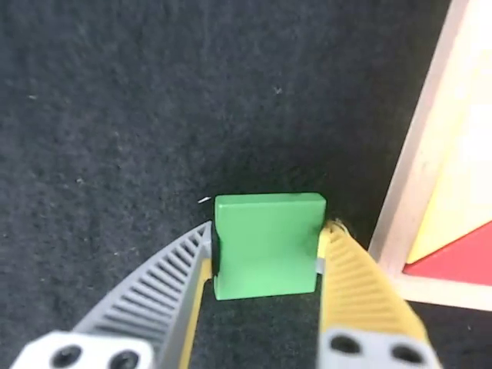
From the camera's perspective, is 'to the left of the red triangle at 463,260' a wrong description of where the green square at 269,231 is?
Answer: no
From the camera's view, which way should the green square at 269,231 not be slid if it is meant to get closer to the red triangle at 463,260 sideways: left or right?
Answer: left
